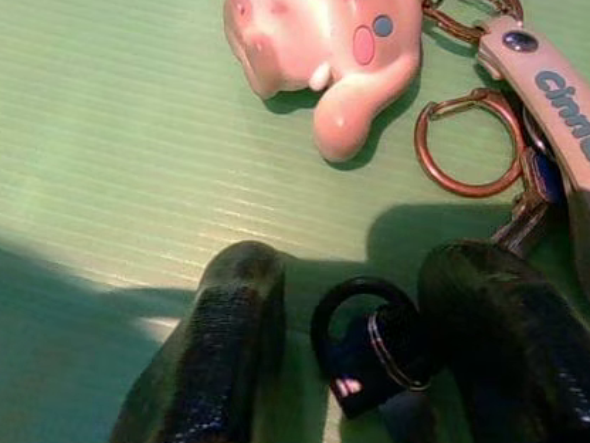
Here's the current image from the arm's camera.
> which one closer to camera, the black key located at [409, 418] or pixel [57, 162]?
The black key located at [409, 418]
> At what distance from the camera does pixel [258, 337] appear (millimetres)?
About 76 millimetres
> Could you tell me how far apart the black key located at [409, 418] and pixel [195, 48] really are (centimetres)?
About 8.4 centimetres
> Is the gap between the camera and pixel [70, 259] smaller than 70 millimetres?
No
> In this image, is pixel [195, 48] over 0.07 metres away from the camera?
Yes
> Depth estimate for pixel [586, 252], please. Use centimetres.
About 9.5 centimetres
